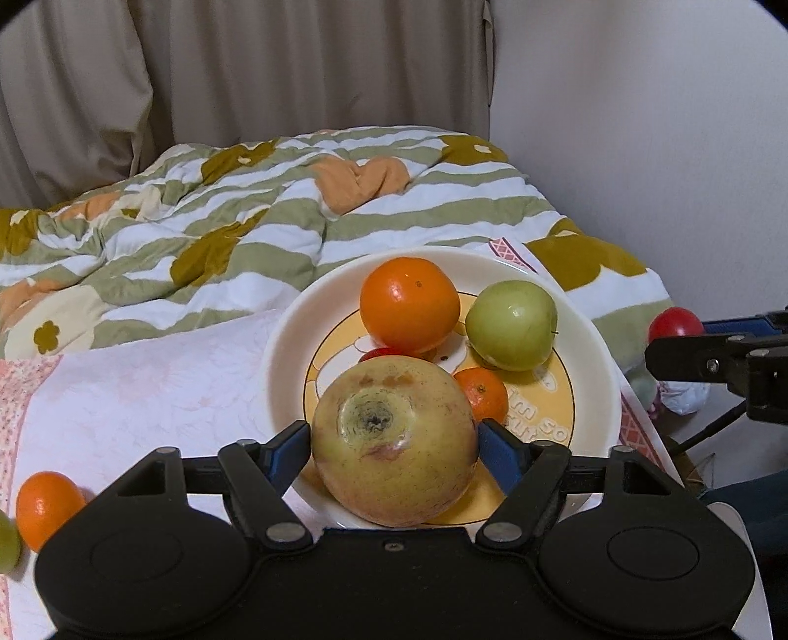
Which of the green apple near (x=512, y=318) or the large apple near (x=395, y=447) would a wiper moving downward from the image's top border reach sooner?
the green apple
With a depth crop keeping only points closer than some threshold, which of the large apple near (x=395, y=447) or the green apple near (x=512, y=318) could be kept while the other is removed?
the large apple
